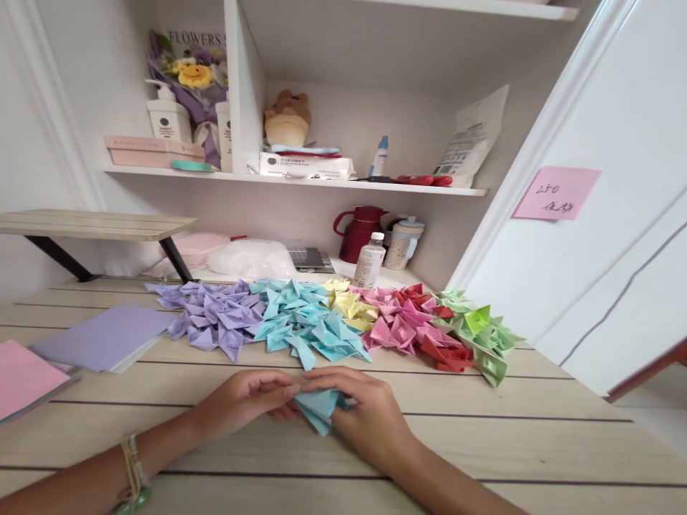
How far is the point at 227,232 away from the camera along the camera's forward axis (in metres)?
0.859

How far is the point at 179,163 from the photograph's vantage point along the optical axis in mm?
410

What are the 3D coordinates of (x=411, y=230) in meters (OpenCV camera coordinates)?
(0.209, -0.113, 0.759)

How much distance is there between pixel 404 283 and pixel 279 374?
0.558 metres

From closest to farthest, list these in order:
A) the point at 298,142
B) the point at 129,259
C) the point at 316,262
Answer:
the point at 129,259 → the point at 298,142 → the point at 316,262

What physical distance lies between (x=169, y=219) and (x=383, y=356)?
54.4cm

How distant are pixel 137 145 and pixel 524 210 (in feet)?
2.807

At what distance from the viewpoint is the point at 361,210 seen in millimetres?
791

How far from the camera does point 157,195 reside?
0.746 meters

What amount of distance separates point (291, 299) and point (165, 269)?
0.357m

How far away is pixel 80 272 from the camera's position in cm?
44.9

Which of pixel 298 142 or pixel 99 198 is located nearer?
pixel 99 198

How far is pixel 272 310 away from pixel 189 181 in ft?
2.446

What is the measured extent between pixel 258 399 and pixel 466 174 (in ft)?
2.180

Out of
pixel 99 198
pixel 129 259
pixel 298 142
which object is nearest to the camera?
pixel 99 198

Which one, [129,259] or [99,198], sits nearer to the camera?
[99,198]

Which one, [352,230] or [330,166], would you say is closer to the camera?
[330,166]

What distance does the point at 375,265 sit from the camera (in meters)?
0.614

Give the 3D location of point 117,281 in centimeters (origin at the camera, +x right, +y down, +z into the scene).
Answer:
(-55.3, 8.0, 47.5)

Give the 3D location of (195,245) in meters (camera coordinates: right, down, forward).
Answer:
(-0.481, -0.050, 0.671)

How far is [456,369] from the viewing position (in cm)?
37.4

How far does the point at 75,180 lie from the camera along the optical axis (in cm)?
36.8

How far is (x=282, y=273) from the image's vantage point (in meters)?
0.631
